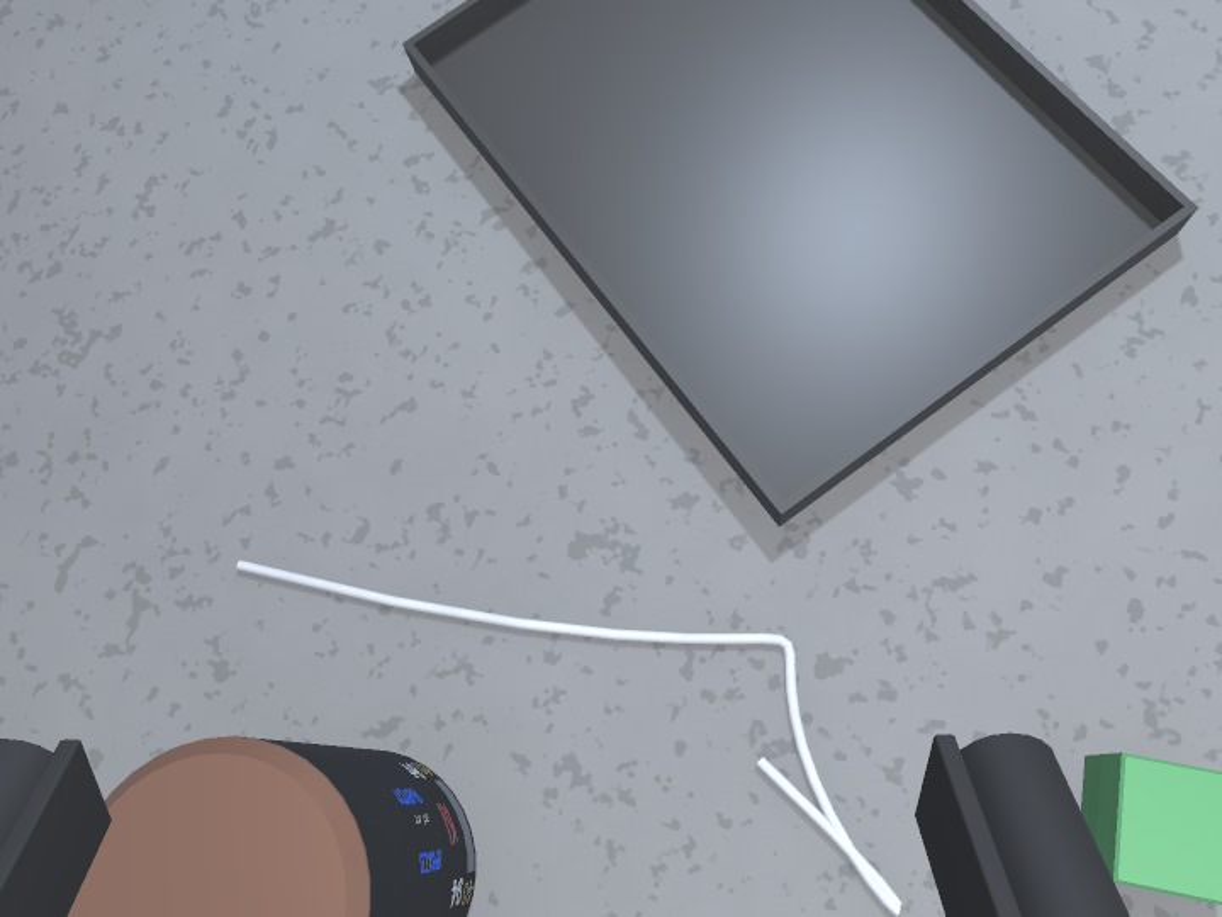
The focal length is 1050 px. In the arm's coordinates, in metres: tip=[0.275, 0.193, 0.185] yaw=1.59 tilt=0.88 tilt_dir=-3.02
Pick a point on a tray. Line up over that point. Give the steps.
Tray: pixel (801, 201)
Spot straight below the gripper: (658, 781)
Gap right in the picture ≈ 0.058 m
Gap up in the picture ≈ 0.205 m
Picture right, in the arm's axes = (cos(yaw), sin(yaw)) = (cos(1.59), sin(1.59)) = (-0.019, 1.000)
Picture up, in the arm's axes = (-sin(yaw), cos(yaw)) = (-1.000, -0.019)
Move = gap right × picture right + gap up × picture up = 0.058 × (-0.019, 1.000) + 0.205 × (-1.000, -0.019) = (-0.206, 0.054) m
New position = tip + move = (0.275, 0.193) + (-0.206, 0.054) = (0.069, 0.247) m
Length of the move = √((-0.206)² + 0.054²) = 0.213 m
Lined up already (within 0.02 m)? 0.213 ≥ 0.02, so no
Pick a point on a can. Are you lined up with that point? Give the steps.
Can: pixel (280, 836)
Spot straight below the gripper: (658, 781)
Gap right in the picture ≈ -0.077 m
Gap up in the picture ≈ -0.012 m
Picture right, in the arm's axes = (cos(yaw), sin(yaw)) = (cos(1.59), sin(1.59)) = (-0.019, 1.000)
Picture up, in the arm's axes = (-sin(yaw), cos(yaw)) = (-1.000, -0.019)
Move = gap right × picture right + gap up × picture up = -0.077 × (-0.019, 1.000) + (-0.012) × (-1.000, -0.019) = (0.013, -0.077) m
New position = tip + move = (0.275, 0.193) + (0.013, -0.077) = (0.288, 0.116) m
Length of the move = √(0.013² + (-0.077)²) = 0.078 m
Lined up (within 0.02 m)? 0.078 ≥ 0.02, so no
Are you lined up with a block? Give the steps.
Block: pixel (1156, 824)
Spot straight below the gripper: (658, 781)
Gap right in the picture ≈ 0.139 m
Gap up in the picture ≈ -0.012 m
Picture right, in the arm's axes = (cos(yaw), sin(yaw)) = (cos(1.59), sin(1.59)) = (-0.019, 1.000)
Picture up, in the arm's axes = (-sin(yaw), cos(yaw)) = (-1.000, -0.019)
Move = gap right × picture right + gap up × picture up = 0.139 × (-0.019, 1.000) + (-0.012) × (-1.000, -0.019) = (0.009, 0.139) m
New position = tip + move = (0.275, 0.193) + (0.009, 0.139) = (0.284, 0.332) m
Length of the move = √(0.009² + 0.139²) = 0.139 m
Lined up (within 0.02 m)? 0.139 ≥ 0.02, so no
